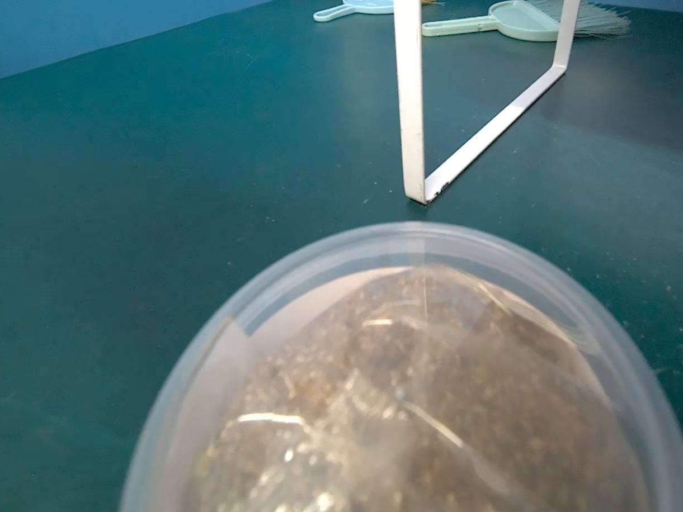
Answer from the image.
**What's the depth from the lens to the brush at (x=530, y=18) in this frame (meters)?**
Roughly 0.365 meters.

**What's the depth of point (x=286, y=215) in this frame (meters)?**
Roughly 0.205 meters.

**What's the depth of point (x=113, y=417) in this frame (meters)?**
Roughly 0.140 meters.

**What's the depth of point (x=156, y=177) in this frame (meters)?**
Roughly 0.252 meters.

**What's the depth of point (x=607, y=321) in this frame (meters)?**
Roughly 0.125 meters.

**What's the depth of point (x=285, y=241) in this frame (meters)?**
Roughly 0.191 meters.

